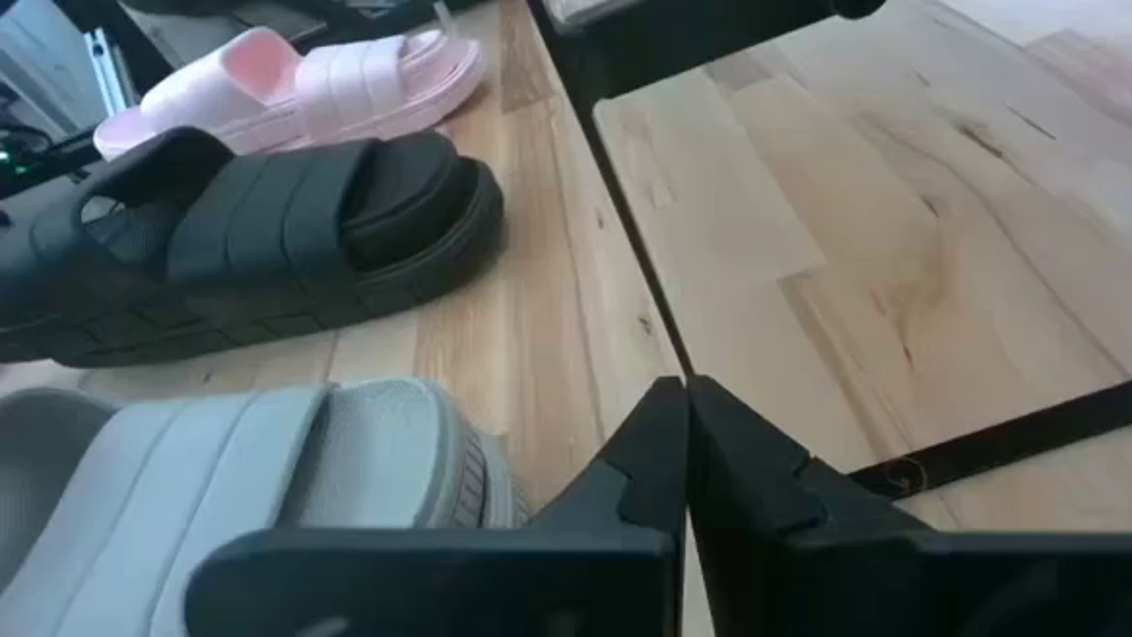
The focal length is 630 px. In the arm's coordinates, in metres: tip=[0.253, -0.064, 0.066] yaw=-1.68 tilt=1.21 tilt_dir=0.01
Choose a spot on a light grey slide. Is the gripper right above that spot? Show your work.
Light grey slide: pixel (140, 482)
Where the gripper would land: (755, 593)
Offset right in the picture: about -0.166 m
Offset up in the picture: about 0.026 m
Picture right, in the arm's axes = (cos(yaw), sin(yaw)) = (cos(-1.68), sin(-1.68)) = (-0.109, -0.994)
Picture up, in the arm's axes = (-sin(yaw), cos(yaw)) = (0.994, -0.109)
Move = offset right * picture right + offset up * picture up = -0.166 * (-0.109, -0.994) + 0.026 * (0.994, -0.109) = (0.044, 0.162) m
Target = tip + move = (0.253, -0.064) + (0.044, 0.162) = (0.297, 0.098) m
Distance to move = sqrt(0.044^2 + 0.162^2) = 0.168 m
Lined up (within 0.02 m)? 0.168 >= 0.02, so no
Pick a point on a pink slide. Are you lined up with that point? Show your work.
Pink slide: pixel (274, 100)
Where the gripper would land: (755, 593)
Offset right in the picture: about -0.264 m
Offset up in the picture: about 0.326 m
Picture right, in the arm's axes = (cos(yaw), sin(yaw)) = (cos(-1.68), sin(-1.68)) = (-0.109, -0.994)
Picture up, in the arm's axes = (-sin(yaw), cos(yaw)) = (0.994, -0.109)
Move = offset right * picture right + offset up * picture up = -0.264 * (-0.109, -0.994) + 0.326 * (0.994, -0.109) = (0.353, 0.227) m
Target = tip + move = (0.253, -0.064) + (0.353, 0.227) = (0.606, 0.163) m
Distance to move = sqrt(0.353^2 + 0.227^2) = 0.420 m
Lined up (within 0.02 m)? 0.420 >= 0.02, so no
